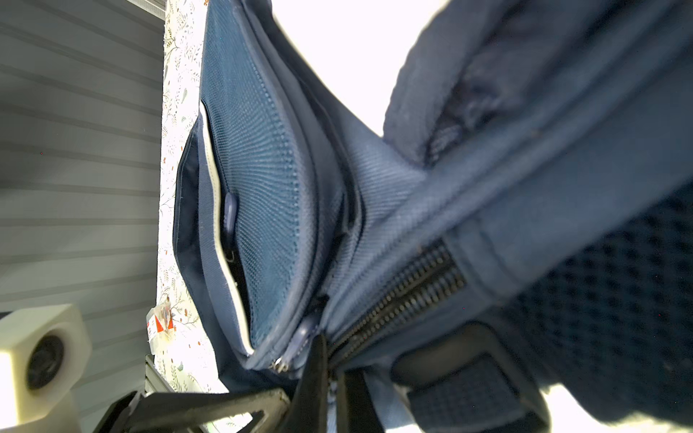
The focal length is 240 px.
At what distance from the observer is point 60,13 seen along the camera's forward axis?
16.79 inches

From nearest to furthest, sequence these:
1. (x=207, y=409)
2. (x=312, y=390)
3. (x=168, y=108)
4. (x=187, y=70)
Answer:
(x=312, y=390), (x=207, y=409), (x=187, y=70), (x=168, y=108)

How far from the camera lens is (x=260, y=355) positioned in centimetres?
12.5

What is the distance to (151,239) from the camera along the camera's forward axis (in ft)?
1.741

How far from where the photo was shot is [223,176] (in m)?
0.169

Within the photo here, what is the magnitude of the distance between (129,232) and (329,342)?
590mm

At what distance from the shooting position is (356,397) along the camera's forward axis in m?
0.064

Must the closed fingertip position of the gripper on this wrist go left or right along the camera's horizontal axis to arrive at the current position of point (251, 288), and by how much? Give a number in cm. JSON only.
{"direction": "left", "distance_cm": 4.5}

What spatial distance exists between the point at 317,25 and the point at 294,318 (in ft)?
0.360

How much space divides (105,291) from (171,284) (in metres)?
0.156

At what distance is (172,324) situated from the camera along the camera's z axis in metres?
0.436

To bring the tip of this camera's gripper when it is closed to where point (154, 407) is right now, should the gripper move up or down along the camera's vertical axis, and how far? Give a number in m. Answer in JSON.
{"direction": "down", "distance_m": 0.049}

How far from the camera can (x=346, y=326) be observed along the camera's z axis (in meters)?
0.088

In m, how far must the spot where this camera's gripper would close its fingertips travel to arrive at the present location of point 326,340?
0.009

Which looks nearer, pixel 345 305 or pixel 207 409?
pixel 345 305

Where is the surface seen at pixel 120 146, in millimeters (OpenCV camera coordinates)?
(-434, -121, 491)

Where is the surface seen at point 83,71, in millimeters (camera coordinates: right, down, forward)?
(-466, -241, 449)

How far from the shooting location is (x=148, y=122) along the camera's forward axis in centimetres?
52.7

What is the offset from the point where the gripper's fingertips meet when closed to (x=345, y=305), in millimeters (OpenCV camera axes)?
(5, -19, -6)

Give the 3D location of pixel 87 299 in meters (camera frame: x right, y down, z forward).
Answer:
(-0.465, 0.156, 0.455)

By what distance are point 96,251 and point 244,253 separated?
1.691 ft

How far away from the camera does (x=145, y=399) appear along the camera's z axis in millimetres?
137

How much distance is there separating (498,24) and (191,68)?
1.632 feet

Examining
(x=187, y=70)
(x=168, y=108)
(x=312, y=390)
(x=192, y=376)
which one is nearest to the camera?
(x=312, y=390)

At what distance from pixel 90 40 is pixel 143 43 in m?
0.090

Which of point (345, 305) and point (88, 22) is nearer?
point (345, 305)

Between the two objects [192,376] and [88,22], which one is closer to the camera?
[192,376]
